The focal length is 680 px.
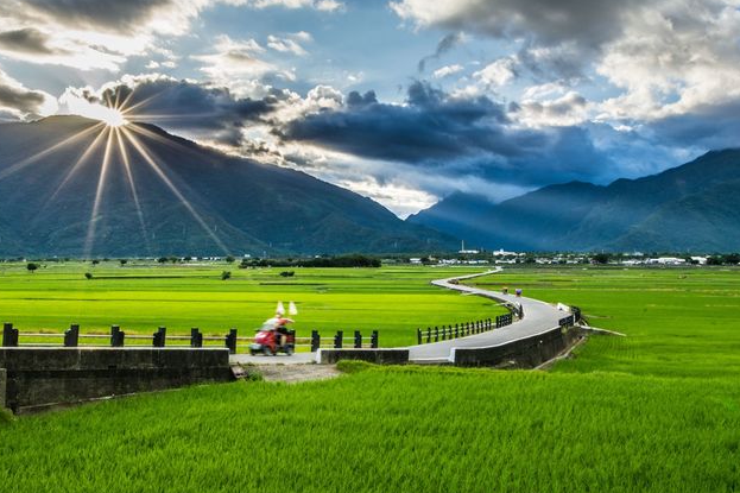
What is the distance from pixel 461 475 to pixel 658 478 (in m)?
2.74

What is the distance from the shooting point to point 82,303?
6041 centimetres

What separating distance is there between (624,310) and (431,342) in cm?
3801

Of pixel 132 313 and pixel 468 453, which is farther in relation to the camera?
pixel 132 313

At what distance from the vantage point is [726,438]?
11.8 meters

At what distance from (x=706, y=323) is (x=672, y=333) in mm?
7960

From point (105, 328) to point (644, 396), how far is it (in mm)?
30936

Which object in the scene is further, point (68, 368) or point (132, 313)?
point (132, 313)

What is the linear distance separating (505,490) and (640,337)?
3817 centimetres

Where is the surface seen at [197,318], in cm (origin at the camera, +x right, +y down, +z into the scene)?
(-1219, 514, 4760)

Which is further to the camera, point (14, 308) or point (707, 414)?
point (14, 308)

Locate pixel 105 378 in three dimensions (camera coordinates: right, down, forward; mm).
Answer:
(-6203, 3091, 15712)

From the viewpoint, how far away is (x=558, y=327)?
3871 centimetres

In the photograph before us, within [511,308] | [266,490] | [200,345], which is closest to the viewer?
[266,490]

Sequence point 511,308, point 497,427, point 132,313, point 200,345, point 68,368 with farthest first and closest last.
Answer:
1. point 511,308
2. point 132,313
3. point 200,345
4. point 68,368
5. point 497,427

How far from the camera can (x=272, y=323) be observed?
26425 millimetres

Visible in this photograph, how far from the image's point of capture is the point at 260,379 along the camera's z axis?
18667 millimetres

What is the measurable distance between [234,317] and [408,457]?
40207 millimetres

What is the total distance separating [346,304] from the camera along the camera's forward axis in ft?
217

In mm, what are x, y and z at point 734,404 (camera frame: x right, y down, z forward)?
(8123, 3524, 15325)

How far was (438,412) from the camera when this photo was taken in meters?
13.6

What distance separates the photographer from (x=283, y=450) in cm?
1022

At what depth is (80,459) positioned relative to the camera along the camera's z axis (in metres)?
9.64
